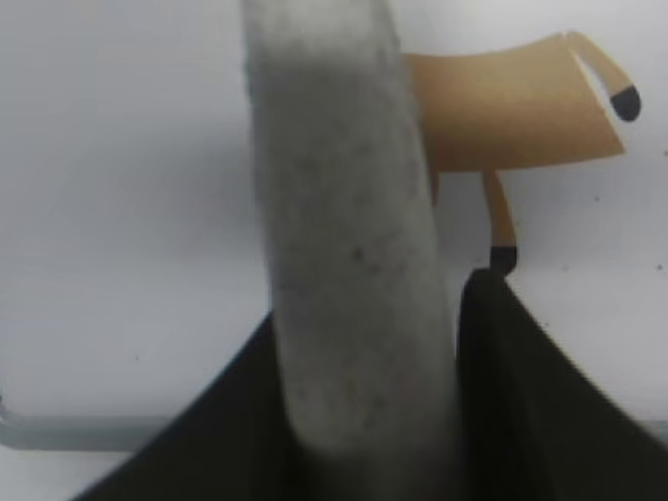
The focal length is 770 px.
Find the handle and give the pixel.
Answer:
(330, 131)

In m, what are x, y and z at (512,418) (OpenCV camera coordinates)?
(0.019, 0.018, 0.084)

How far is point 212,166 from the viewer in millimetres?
161

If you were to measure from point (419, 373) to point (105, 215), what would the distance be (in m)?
0.11

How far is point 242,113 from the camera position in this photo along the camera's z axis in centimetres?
15.6

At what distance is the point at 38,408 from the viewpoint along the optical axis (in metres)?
0.19

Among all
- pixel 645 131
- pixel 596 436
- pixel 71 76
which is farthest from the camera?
pixel 71 76

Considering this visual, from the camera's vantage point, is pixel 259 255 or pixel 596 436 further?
pixel 259 255

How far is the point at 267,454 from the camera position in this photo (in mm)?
78

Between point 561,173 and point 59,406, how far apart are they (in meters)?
0.12

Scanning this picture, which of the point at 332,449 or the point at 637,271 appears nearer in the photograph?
the point at 332,449

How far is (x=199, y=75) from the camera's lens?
155mm

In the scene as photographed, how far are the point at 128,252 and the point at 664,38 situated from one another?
0.12 meters

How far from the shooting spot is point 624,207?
5.71 inches

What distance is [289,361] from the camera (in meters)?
0.09

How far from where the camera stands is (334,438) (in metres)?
0.08

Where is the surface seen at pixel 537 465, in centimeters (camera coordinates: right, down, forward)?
(1.9, 2.0, 7.3)

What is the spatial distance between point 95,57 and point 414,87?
2.56 inches
